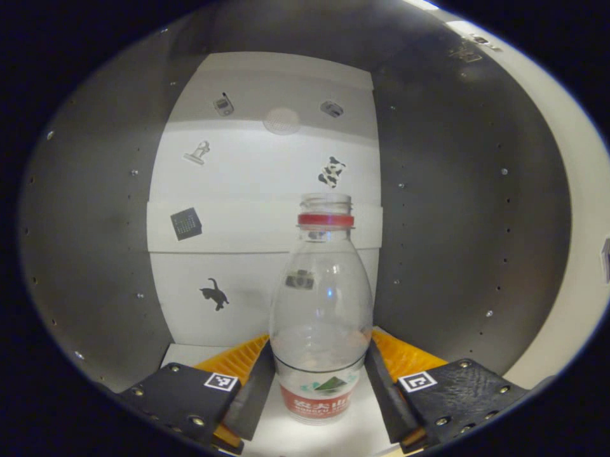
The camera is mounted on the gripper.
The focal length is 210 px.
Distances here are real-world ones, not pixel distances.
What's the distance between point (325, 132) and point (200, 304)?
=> 34.9 centimeters
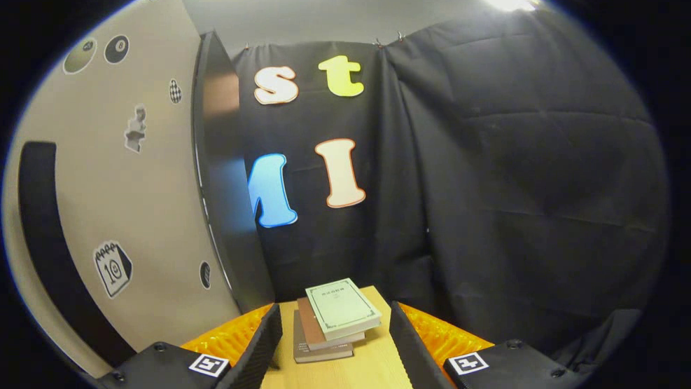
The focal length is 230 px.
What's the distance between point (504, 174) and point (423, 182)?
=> 32.7 centimeters
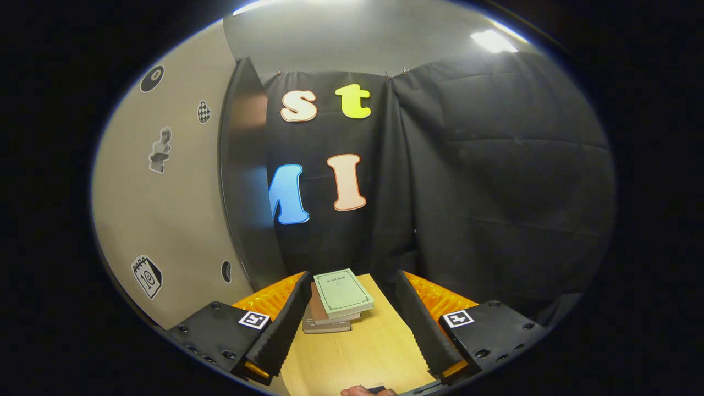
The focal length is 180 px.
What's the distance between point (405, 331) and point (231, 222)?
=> 64.1 centimeters
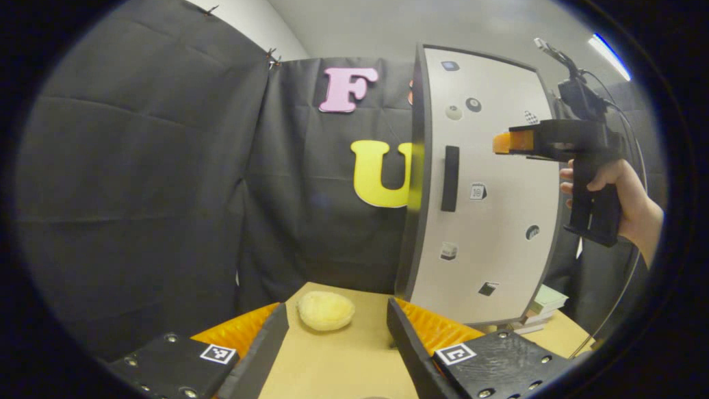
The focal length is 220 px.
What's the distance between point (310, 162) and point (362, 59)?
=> 86.5 centimeters
